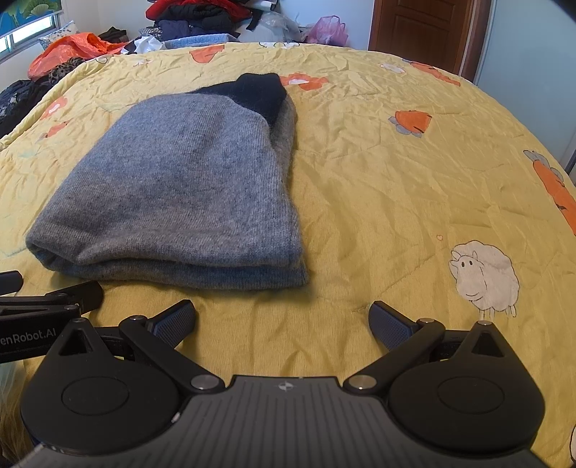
Depth-wise, the spot at x=437, y=57 exceeds the quilt at x=396, y=179 by 1516 mm.
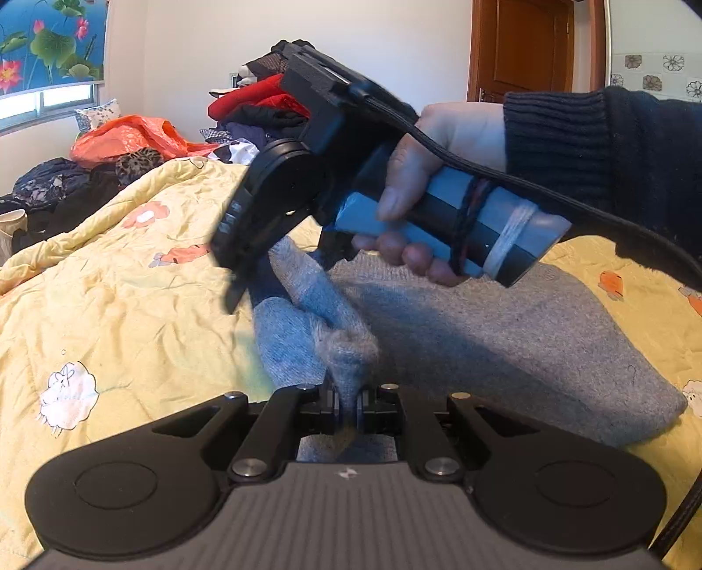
Depth-wise, the spot at x=281, y=58 exceeds the yellow quilt at x=122, y=316 by 1319 mm.
